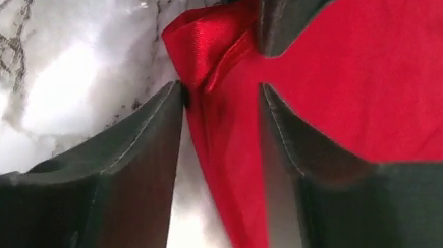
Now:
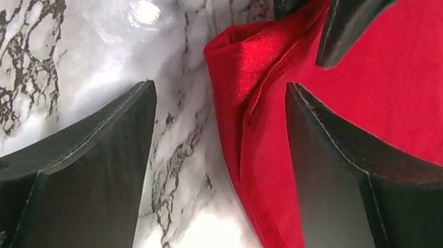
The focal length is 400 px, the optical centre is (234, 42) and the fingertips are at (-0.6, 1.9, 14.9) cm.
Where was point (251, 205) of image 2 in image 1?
[221, 197]
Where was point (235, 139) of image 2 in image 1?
[201, 126]
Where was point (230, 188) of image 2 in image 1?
[199, 178]
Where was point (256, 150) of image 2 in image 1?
[226, 143]
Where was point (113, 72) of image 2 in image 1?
[81, 54]
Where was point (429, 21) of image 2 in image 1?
[410, 27]
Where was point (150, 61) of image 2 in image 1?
[119, 46]
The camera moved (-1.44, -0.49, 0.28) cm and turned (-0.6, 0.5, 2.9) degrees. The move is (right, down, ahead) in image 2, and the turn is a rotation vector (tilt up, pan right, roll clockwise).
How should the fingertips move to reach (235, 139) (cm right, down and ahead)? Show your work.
In image 1: (201, 126)
Lens distortion: small
With the camera's turn undone = (201, 126) rotated by (0.6, -0.5, -2.9) degrees = (202, 123)
Disparity in x = 202 - 235 = -33 px
Pixels from centre = 202 - 234 = -32 px
Depth = (focal length * move right - pixels from centre * move ahead) / disparity = (400 * (-1.44) - (-32) * 0.28) / (-33) = (-576 - (-8.96)) / (-33) = -567.04 / (-33) = 17.2 cm
Right of the camera = (x - centre x) * depth / focal length = (235 - 234) * 17.2 / 400 = 0.0 cm
Down from the camera = (y - centre y) * depth / focal length = (139 - 42) * 17.2 / 400 = 4.2 cm
From the fingertips = (right, down, depth) - fingertips = (0.0, 4.2, 17.2) - (-0.6, 1.9, 14.9) = (0.6, 2.3, 2.3) cm
Between the fingers? no
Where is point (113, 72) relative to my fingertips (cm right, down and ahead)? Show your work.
In image 1: (81, 54)
Lens distortion: small
With the camera's turn undone = (81, 54) rotated by (0.6, -0.5, -2.9) degrees = (78, 58)
Disparity in x = 78 - 113 = -35 px
Pixels from centre = 78 - 234 = -156 px
Depth = (focal length * move right - pixels from centre * move ahead) / disparity = (400 * (-1.44) - (-156) * 0.28) / (-35) = (-576 - (-43.68)) / (-35) = -532.32 / (-35) = 15.2 cm
Right of the camera = (x - centre x) * depth / focal length = (113 - 234) * 15.2 / 400 = -4.6 cm
Down from the camera = (y - centre y) * depth / focal length = (72 - 42) * 15.2 / 400 = 1.1 cm
From the fingertips = (right, down, depth) - fingertips = (-4.6, 1.1, 15.2) - (-0.6, 1.9, 14.9) = (-4.0, -0.8, 0.3) cm
Between the fingers? maybe
